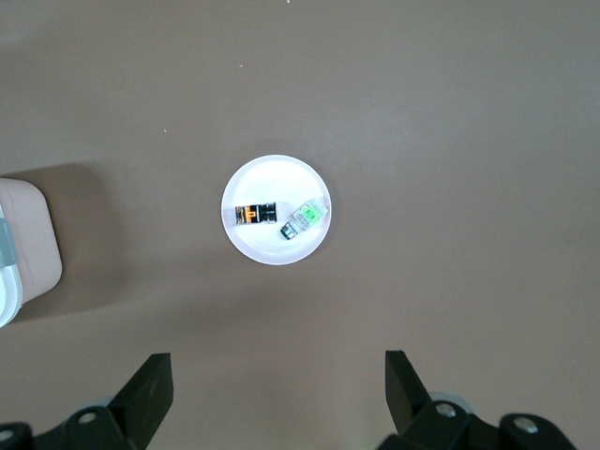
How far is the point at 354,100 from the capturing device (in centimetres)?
60.2

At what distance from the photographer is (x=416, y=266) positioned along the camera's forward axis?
63.2cm

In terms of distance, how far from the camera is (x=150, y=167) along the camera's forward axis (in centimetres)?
61.5

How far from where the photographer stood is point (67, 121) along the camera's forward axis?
0.606 meters

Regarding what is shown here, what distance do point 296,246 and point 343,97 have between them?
25.9 cm

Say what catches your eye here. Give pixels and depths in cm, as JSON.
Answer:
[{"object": "orange switch", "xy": [253, 214], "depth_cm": 60.5}, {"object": "pink plate", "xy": [272, 243], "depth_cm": 61.9}]

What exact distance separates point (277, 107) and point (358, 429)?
597mm

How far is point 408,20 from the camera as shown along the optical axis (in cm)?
58.7

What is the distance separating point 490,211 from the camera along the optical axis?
62.1 cm

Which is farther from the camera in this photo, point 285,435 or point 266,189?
point 285,435

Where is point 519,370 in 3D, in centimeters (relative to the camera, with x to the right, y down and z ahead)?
(39.5, 26.2, 65.3)

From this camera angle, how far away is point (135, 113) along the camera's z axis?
0.605 meters

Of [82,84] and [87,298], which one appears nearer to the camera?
[82,84]

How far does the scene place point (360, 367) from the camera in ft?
2.143

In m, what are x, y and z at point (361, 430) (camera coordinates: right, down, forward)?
(0.109, 0.379, 0.668)

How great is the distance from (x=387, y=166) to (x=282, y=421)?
49.9 cm

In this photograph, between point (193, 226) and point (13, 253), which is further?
point (193, 226)

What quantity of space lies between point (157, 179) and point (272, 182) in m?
0.198
